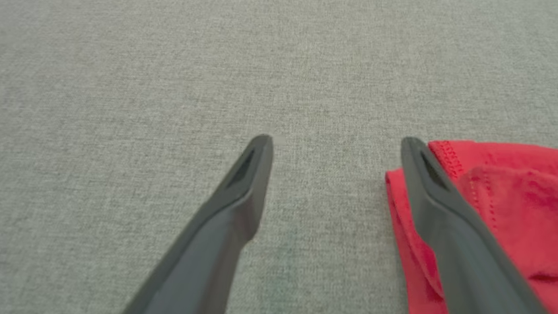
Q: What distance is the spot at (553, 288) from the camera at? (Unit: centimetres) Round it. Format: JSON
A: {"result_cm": 11}
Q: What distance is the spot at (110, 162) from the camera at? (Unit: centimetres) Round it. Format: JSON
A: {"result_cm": 17}
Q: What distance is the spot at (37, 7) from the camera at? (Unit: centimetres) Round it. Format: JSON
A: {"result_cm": 27}
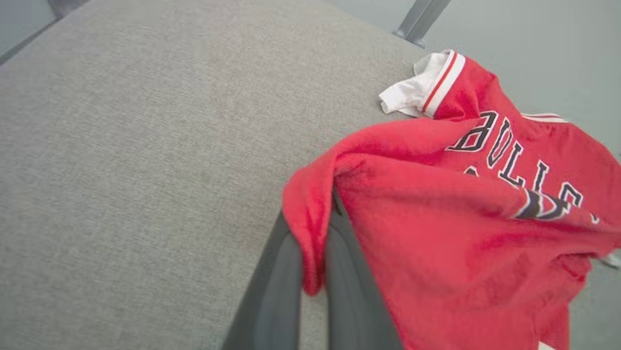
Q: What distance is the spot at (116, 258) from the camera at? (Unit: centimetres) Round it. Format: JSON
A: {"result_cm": 15}
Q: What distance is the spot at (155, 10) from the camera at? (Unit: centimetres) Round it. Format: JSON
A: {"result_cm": 25}
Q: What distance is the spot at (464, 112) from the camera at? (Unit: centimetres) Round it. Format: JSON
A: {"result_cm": 24}
